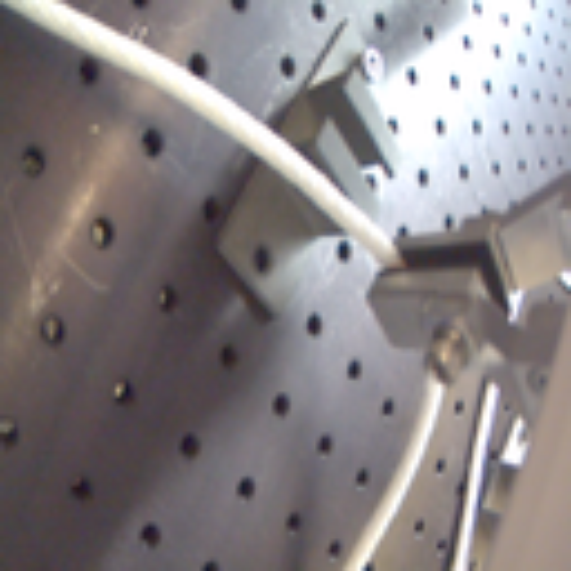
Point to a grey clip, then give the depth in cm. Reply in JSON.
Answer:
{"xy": [341, 162], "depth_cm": 14.0}

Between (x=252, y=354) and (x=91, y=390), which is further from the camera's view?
(x=252, y=354)

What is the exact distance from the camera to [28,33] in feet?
0.354

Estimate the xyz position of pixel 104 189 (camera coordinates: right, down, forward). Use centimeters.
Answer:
(-5.2, -2.1, 12.4)

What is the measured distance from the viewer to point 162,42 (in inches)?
5.17

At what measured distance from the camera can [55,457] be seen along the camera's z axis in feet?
0.382

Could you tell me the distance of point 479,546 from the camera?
0.788ft

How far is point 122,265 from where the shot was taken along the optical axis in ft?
0.418

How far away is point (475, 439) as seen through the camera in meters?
0.233

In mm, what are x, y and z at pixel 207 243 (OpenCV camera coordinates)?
(-25, -11, 143)

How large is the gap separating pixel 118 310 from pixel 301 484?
82mm

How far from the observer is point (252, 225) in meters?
0.149

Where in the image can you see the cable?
[225,122]

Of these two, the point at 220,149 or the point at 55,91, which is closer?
the point at 55,91

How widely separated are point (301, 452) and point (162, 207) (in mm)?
82

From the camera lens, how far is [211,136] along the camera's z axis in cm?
14.3

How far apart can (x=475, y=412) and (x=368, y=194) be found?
0.137 m

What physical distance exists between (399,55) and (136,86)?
0.387ft
